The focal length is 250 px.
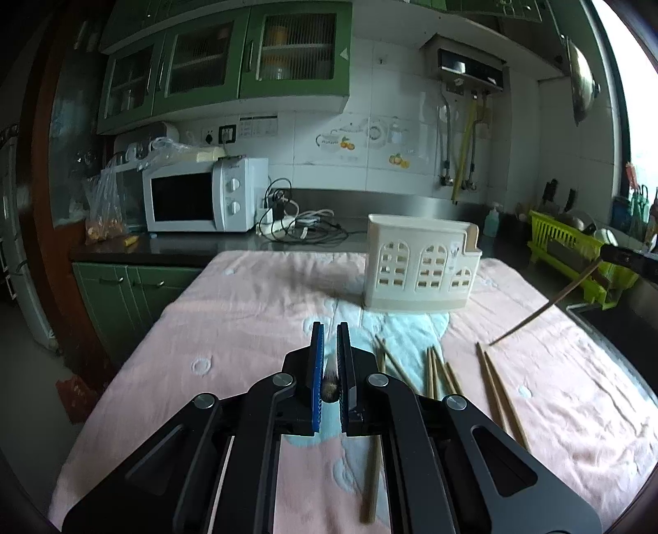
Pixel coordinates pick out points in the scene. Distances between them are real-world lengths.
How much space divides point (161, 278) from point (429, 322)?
73.9cm

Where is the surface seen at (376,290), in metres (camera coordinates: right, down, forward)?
(0.069, 0.039, 0.389)

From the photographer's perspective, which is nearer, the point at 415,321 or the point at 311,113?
the point at 415,321

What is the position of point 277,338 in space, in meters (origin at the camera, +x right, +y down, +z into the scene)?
(-0.073, 0.097, 0.324)

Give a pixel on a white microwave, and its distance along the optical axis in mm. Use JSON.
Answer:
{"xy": [202, 201], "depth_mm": 750}

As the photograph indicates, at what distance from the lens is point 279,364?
0.279 meters

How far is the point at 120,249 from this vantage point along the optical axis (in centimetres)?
65.0

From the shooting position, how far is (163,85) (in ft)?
1.963

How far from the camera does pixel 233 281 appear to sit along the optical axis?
46.5 cm

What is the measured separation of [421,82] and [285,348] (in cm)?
122.5

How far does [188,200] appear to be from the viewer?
29.48 inches

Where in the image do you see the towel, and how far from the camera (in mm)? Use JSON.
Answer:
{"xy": [528, 349], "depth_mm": 292}

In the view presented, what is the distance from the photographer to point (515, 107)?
78.5cm

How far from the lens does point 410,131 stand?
1006 mm

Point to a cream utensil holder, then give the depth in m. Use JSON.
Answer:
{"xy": [420, 267], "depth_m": 0.367}

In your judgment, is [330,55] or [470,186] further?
[470,186]

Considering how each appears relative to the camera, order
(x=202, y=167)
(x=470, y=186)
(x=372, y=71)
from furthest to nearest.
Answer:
(x=470, y=186)
(x=372, y=71)
(x=202, y=167)

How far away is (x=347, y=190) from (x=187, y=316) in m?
0.908

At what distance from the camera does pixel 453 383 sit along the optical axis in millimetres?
252

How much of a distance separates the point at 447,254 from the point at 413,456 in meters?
0.355
